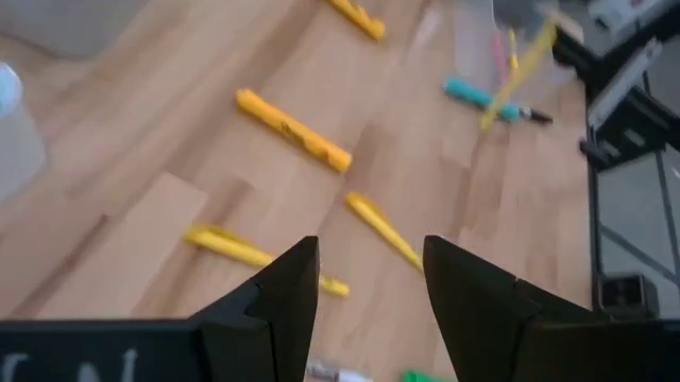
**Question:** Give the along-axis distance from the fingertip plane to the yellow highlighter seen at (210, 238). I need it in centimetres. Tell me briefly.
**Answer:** 13.2 cm.

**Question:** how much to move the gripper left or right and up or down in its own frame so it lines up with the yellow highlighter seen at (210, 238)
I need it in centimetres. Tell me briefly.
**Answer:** Move 10.9 cm to the left and 6.3 cm down.

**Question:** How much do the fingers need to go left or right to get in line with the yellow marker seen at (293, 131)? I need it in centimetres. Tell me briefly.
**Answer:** Maybe 5.6 cm to the left.

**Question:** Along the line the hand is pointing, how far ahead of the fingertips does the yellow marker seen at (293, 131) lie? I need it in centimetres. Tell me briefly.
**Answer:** Around 22.1 cm to go.

